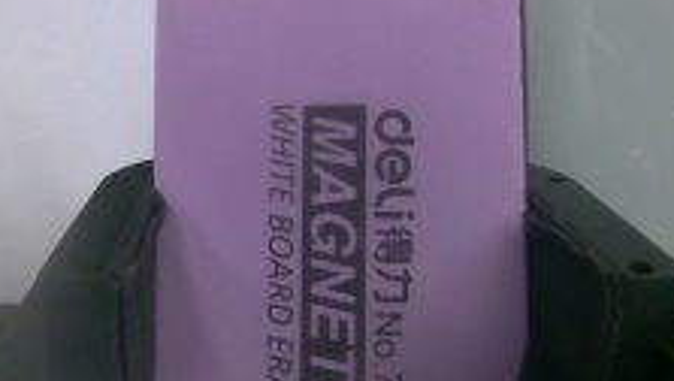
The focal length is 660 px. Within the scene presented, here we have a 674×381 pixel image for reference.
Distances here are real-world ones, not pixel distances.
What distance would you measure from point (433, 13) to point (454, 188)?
2.3cm

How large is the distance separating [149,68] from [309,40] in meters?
0.25

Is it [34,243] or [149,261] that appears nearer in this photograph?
[149,261]

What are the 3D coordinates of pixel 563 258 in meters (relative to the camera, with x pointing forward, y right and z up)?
(0.081, 0.026, -0.008)

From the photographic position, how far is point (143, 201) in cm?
8.6

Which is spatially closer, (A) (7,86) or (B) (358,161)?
(B) (358,161)

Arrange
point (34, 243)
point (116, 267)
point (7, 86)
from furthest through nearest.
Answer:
point (7, 86), point (34, 243), point (116, 267)

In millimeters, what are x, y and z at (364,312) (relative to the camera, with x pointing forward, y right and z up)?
(88, 3, -16)

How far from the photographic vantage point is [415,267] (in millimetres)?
88

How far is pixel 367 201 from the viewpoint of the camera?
0.290 ft

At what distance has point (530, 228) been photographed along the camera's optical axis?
0.285 ft

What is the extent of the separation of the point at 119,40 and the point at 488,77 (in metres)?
0.27

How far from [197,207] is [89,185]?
0.629 ft

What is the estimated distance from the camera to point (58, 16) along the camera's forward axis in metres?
0.31

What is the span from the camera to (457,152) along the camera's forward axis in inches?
3.48

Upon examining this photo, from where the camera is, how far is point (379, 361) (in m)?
0.09

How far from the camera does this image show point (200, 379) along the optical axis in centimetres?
8.8

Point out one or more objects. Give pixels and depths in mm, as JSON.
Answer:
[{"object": "purple eraser", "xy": [337, 216], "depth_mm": 88}]
